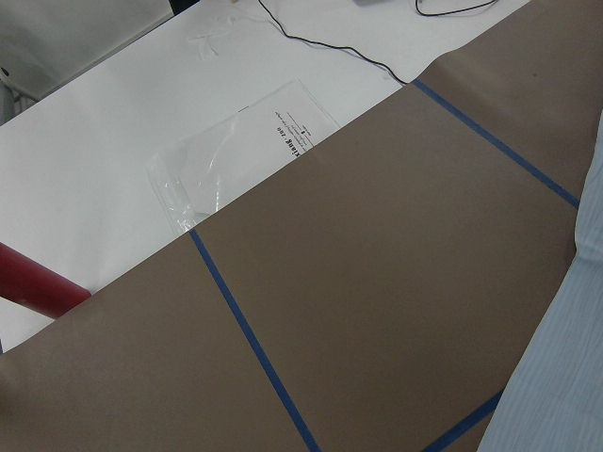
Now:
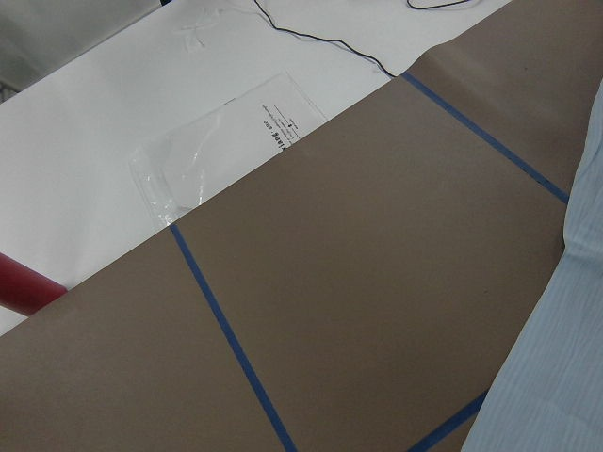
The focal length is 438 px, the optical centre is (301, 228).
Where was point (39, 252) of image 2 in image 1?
[61, 258]
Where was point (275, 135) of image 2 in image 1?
[289, 141]
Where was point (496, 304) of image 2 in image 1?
[509, 306]
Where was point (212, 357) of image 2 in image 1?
[234, 358]
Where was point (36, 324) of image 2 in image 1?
[64, 326]
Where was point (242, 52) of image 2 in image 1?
[255, 60]
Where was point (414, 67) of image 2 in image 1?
[424, 74]
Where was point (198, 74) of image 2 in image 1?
[212, 83]
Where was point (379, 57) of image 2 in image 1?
[389, 64]
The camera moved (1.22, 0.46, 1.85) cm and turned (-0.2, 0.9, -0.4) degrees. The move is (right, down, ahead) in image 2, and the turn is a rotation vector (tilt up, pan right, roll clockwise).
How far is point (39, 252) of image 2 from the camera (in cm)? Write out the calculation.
In image 1: (61, 258)
Lens distortion: small
With the camera's turn undone = (61, 258) rotated by (0.2, -0.9, 0.4) degrees = (52, 255)
Parallax in x = 52 − 39 = 13 px
Pixels from centre = 52 − 301 = -249 px
Depth = (focal length × move right − pixels from centre × move ahead) ÷ parallax = (438 × 1.22 − (-249) × 1.85) ÷ 13 = (534.36 − (-460.65)) ÷ 13 = 995.01 ÷ 13 = 76.5 cm
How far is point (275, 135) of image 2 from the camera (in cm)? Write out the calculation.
In image 1: (289, 141)
Lens distortion: small
With the camera's turn undone = (289, 141) rotated by (0.2, -0.9, 0.4) degrees = (283, 139)
Parallax in x = 283 − 275 = 8 px, too small to triangulate
Depth ≈ 77.8 cm
